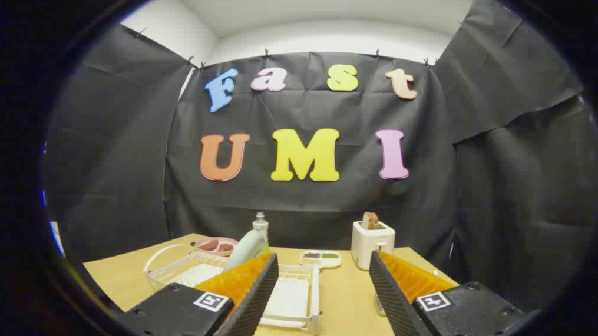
Please compute the straight-line distance between the pink dish located at (216, 245) and the white toaster located at (372, 244). Tell me briefly.

Around 664 mm.

Please compute the straight-line distance between pixel (177, 208) and the white dish rack located at (313, 302). Tell me briefly.

Around 1059 mm.

Please compute the straight-line distance between the small divided tray located at (321, 257) and pixel (473, 106). Tell me briefly.

Around 1103 mm.

Please compute the straight-line distance between pixel (360, 47) and pixel (445, 218). Tell me briefly.

Around 1412 mm.

Please compute the straight-line distance between pixel (304, 261) and pixel (388, 108). Tell me briefly.

Around 988 mm.

In terms of distance from the camera, does the pink dish located at (216, 245) exceed the white toaster located at (372, 244)?

Yes.

Depth-wise, the white dish rack located at (313, 302) or the small divided tray located at (321, 257): which comes first? Tell me briefly.

Looks like the white dish rack.

